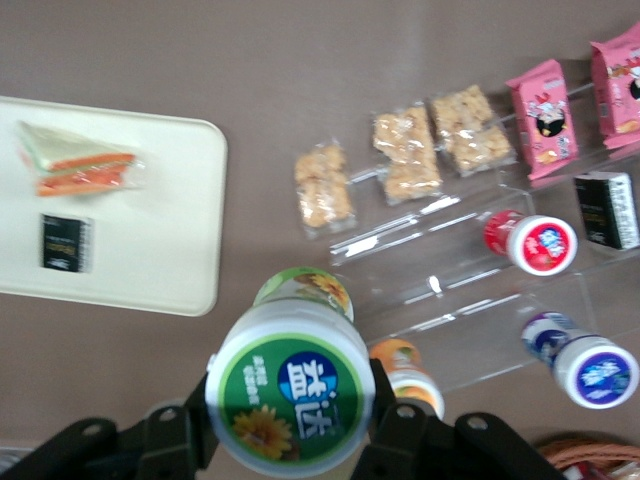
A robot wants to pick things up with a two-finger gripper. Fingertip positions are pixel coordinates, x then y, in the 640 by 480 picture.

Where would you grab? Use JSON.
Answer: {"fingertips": [[291, 196], [358, 183]]}

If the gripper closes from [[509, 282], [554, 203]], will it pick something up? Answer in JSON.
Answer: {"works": true}

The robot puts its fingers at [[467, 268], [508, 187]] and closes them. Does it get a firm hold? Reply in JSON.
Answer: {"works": false, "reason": "slips"}

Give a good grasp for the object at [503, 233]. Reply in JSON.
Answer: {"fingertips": [[514, 277], [543, 204]]}

